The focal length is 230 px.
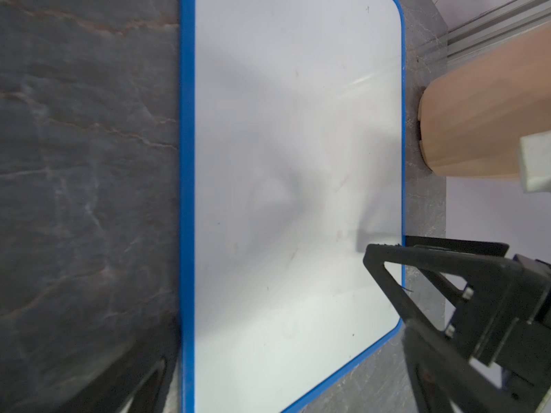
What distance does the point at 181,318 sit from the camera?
10.2 cm

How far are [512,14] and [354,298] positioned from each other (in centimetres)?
42.6

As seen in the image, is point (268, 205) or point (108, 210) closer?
point (108, 210)

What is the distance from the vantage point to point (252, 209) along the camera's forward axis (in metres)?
0.12

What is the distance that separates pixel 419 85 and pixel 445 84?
0.03 metres

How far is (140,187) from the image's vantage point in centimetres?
9.3

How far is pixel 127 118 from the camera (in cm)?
9.0

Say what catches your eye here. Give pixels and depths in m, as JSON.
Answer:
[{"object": "tan plant pot", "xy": [487, 107], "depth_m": 0.195}]

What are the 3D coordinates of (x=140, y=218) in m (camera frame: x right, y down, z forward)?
(-0.053, 0.004, 0.093)

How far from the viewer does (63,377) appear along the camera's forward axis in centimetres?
8.0

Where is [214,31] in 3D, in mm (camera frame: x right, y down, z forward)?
(-28, -76, 107)

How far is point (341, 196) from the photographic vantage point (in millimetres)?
164

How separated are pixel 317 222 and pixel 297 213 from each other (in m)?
0.02

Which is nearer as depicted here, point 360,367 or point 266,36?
point 266,36

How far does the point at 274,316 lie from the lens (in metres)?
0.13

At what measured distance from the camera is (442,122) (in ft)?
0.75

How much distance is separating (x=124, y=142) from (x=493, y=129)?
274 mm

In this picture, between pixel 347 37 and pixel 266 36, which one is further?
pixel 347 37
